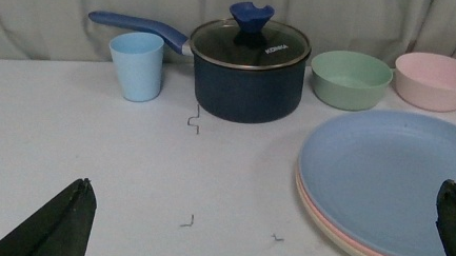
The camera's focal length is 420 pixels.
Query: Which side would I find the blue plate at pixel [374, 168] on relative to my fingers, left or right?
Result: right
Query: By how much should the gripper move forward to bring its tips level with the blue plate at pixel [374, 168] in inches?
Result: 11.8
